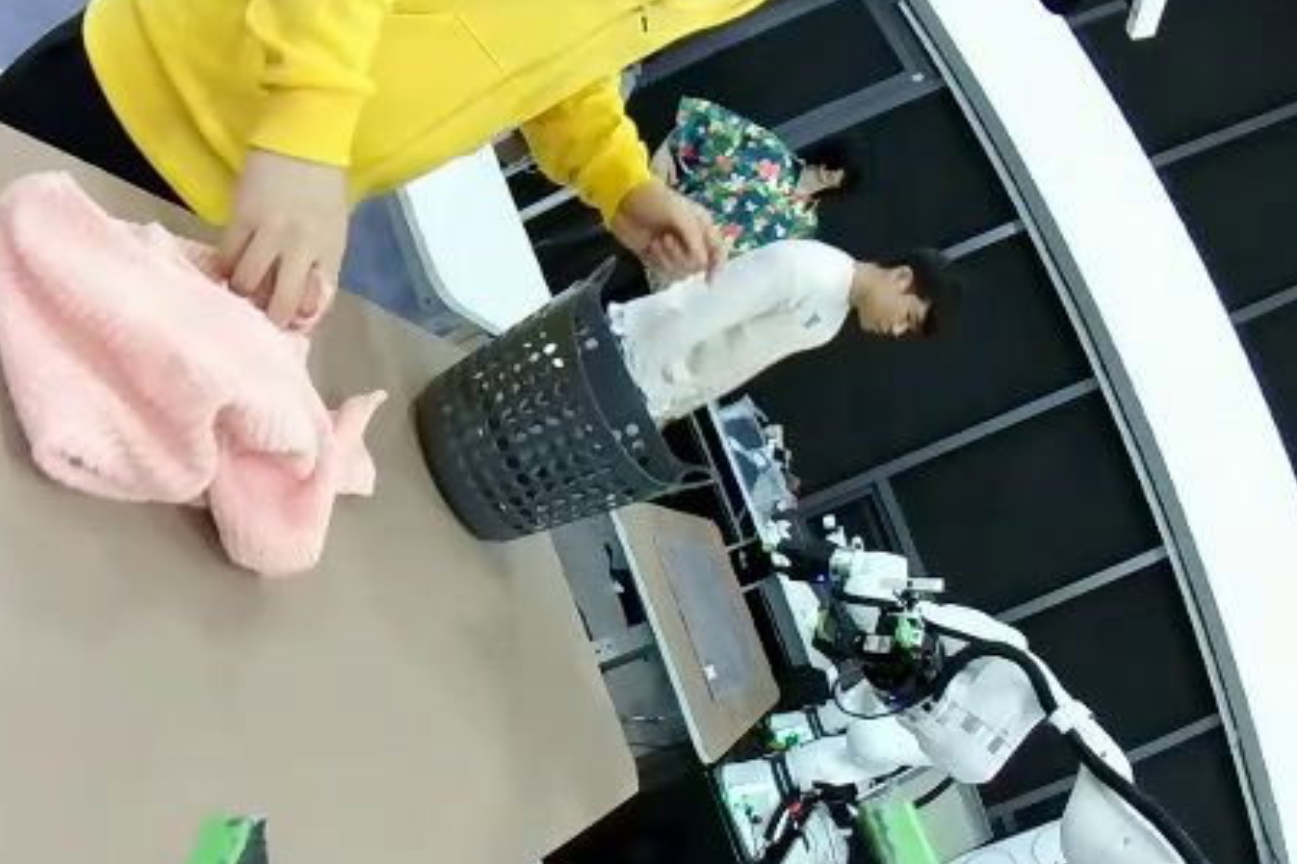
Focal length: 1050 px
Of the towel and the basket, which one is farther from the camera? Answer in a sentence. The basket is more distant.
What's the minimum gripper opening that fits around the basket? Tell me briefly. Looks like 23 cm.
